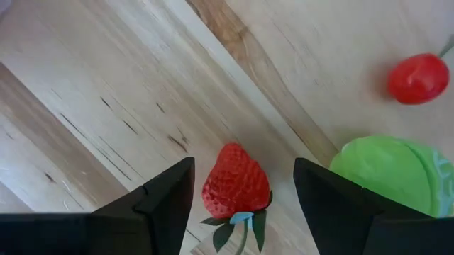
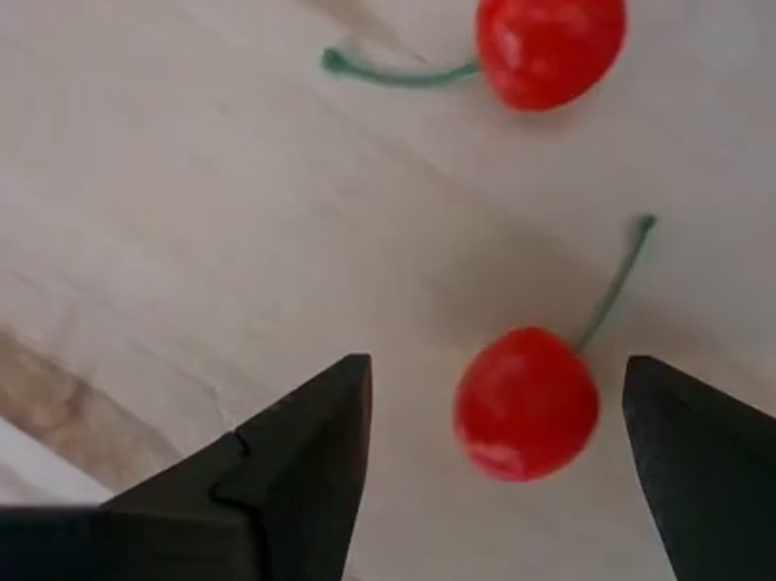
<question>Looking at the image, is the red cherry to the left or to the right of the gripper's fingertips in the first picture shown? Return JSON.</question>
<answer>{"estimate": "right"}</answer>
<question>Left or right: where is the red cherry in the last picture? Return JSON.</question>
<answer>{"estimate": "right"}</answer>
